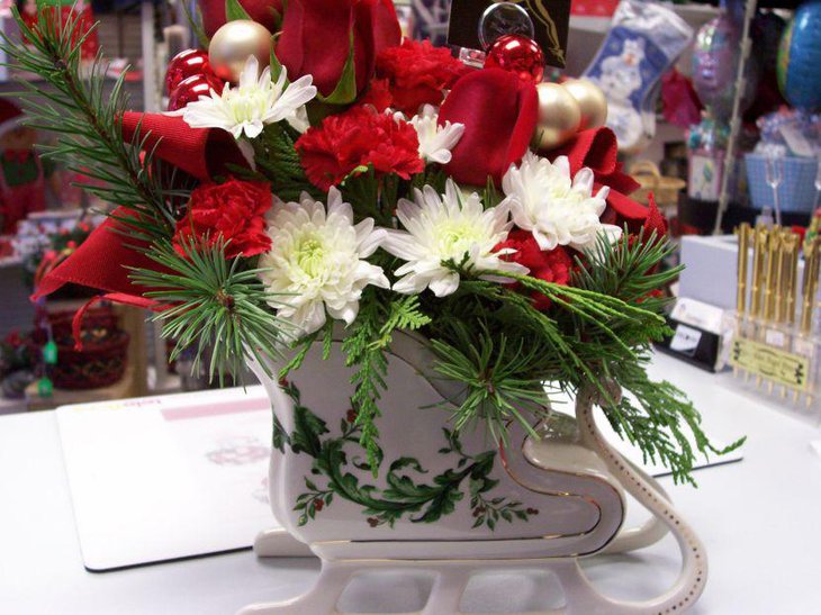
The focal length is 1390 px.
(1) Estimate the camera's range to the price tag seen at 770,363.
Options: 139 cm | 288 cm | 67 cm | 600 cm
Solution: 139 cm
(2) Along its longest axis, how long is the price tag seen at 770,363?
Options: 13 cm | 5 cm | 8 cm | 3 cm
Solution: 8 cm
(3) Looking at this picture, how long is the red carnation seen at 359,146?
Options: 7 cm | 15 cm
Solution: 7 cm
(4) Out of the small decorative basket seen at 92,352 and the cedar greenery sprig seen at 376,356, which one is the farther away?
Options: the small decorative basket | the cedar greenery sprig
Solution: the small decorative basket
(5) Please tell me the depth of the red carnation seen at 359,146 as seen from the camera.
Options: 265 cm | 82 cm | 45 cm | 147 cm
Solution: 82 cm
